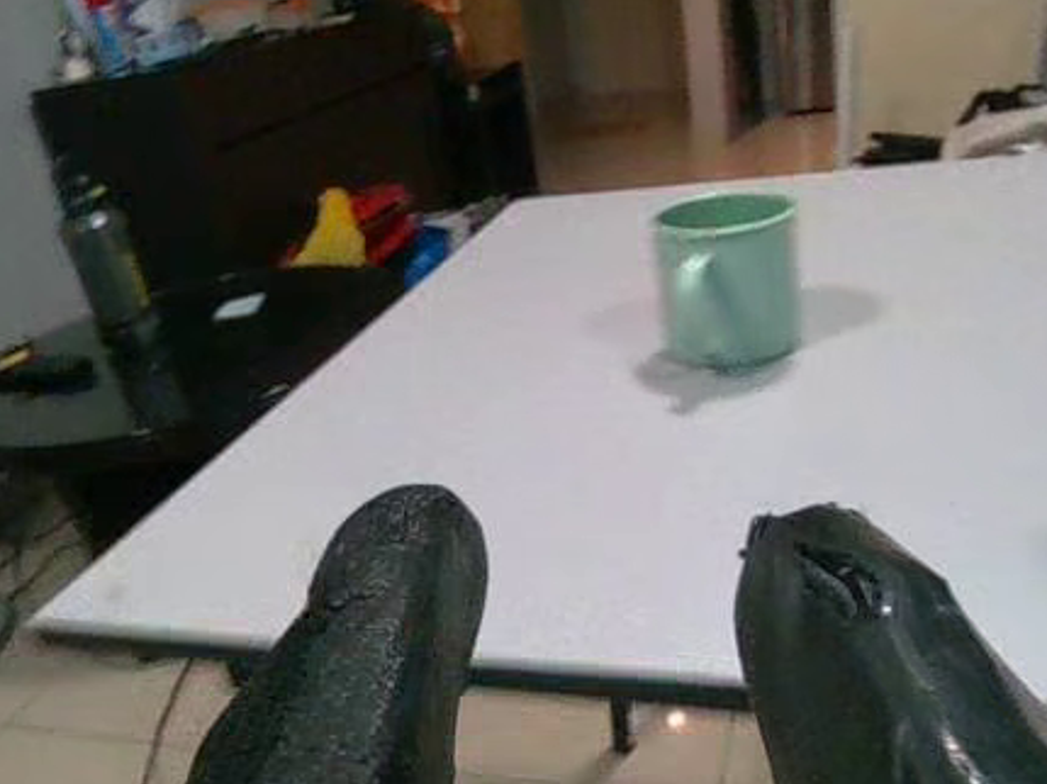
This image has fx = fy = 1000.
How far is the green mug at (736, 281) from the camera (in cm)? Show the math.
Physical size ≈ 7.1 cm
Edges: (659, 286), (798, 278)
Size in pixels = √((798 - 659)² + (286 - 278)²) = 139 px
Depth = focal length · physical size / size in pixels = 1000 · 7.1 / 139 = 51.1 cm
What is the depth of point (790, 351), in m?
0.537
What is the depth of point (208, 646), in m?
0.396
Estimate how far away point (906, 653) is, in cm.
6.8
